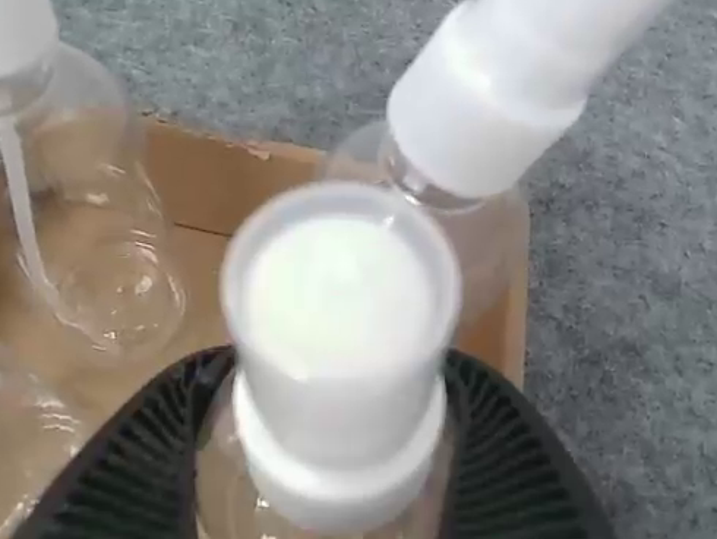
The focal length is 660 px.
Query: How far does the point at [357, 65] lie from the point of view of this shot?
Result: around 26.4cm
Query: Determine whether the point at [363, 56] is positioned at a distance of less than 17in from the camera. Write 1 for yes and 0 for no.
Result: 1
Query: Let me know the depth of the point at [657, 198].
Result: around 23.2cm
